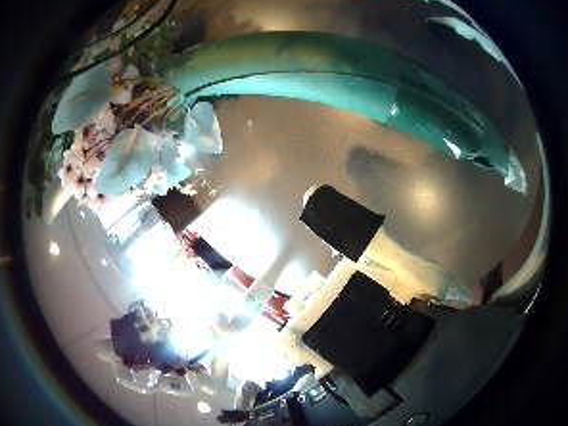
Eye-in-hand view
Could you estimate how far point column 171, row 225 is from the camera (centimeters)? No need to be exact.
29cm
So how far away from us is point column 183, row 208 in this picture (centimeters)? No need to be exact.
31cm
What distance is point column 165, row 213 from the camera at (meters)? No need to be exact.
0.27m
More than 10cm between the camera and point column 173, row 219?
yep
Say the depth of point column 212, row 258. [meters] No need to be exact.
1.09m
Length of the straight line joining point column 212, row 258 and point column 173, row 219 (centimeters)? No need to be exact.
94cm
